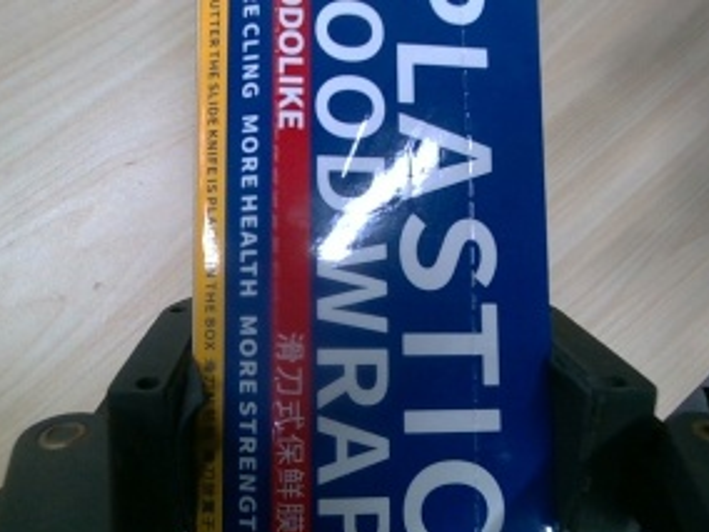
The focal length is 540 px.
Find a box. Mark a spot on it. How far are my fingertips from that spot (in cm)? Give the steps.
Where the fingertips would meet: pixel (348, 336), depth ~ 11.4 cm
Box: pixel (370, 338), depth ~ 8.0 cm
Forward = object depth - fingertip depth = 8.0 - 11.4 = -3.4 cm
Right of the fingertips ~ 0.0 cm
Down from the fingertips ~ -0.2 cm
Distance = sqrt(forward**2 + right**2 + down**2) = sqrt((-3.4)**2 + 0.0**2 + (-0.2)**2) = 3.4 cm
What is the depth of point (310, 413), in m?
0.078
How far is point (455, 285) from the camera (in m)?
0.081
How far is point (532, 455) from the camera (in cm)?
7.7
